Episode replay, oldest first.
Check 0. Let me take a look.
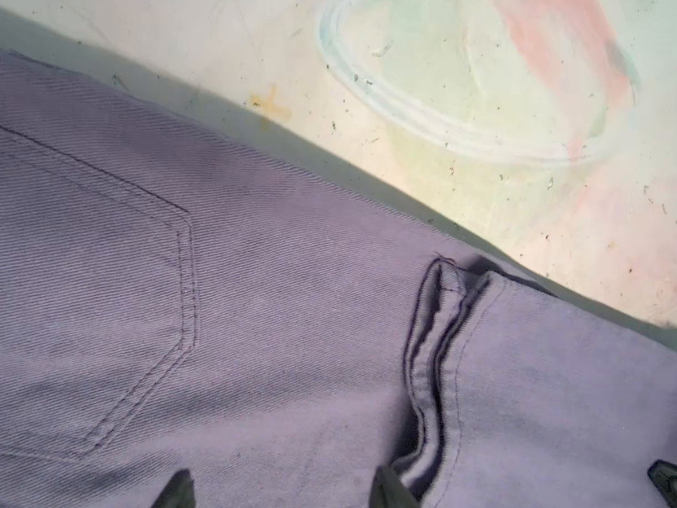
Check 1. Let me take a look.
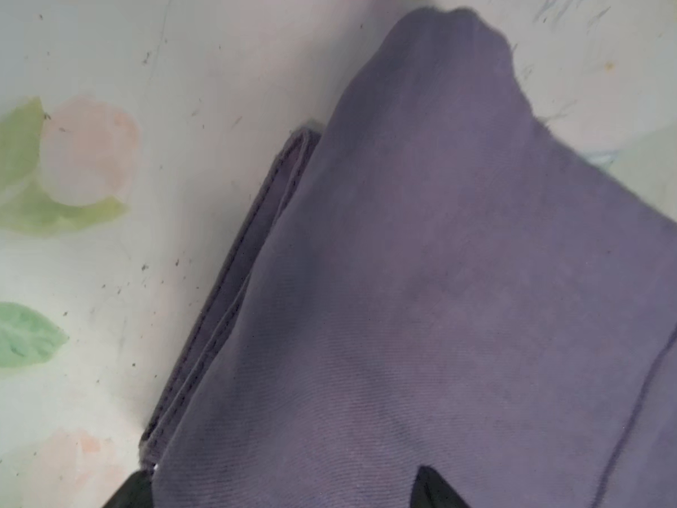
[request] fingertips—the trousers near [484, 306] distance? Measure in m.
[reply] Approx. 0.109 metres.
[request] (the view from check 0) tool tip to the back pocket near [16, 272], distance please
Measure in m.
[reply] Approx. 0.131 metres.
